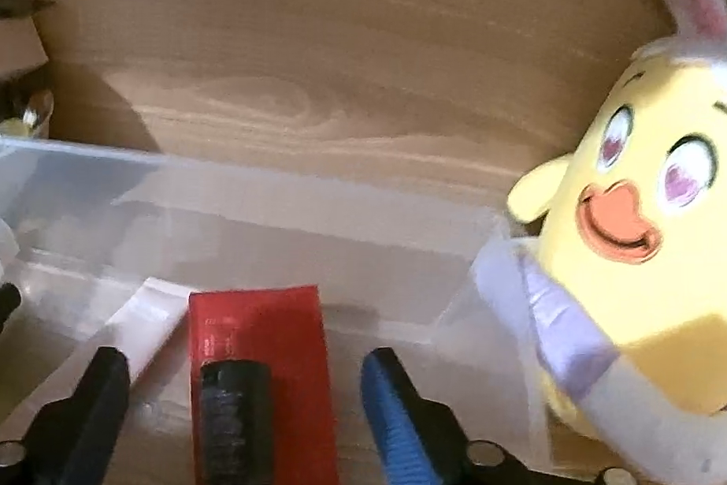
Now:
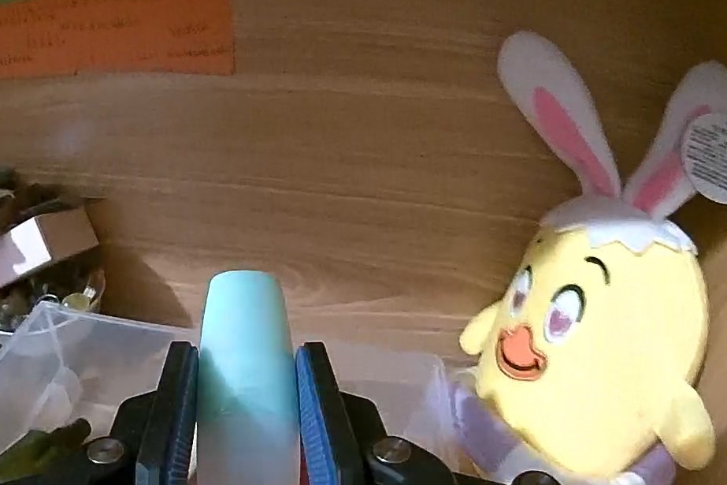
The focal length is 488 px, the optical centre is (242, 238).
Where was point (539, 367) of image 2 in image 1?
[647, 244]
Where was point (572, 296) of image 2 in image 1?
[697, 150]
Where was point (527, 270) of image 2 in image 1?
[623, 110]
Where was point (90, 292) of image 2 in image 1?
[30, 117]
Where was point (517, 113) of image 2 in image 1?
out of view
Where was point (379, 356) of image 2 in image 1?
[421, 205]
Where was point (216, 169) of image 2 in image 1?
out of view
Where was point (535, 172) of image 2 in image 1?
[619, 0]
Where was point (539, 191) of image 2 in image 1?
[620, 25]
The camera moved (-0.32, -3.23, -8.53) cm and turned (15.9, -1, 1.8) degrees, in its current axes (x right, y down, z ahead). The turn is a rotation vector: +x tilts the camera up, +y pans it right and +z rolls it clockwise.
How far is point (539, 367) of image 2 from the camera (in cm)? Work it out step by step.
In image 1: (647, 244)
Lens distortion: too large to triangulate
Depth by eye ≈ 20.3 cm
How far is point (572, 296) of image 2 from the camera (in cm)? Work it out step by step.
In image 1: (697, 150)
Lens distortion: too large to triangulate
Depth by eye ≈ 19.6 cm
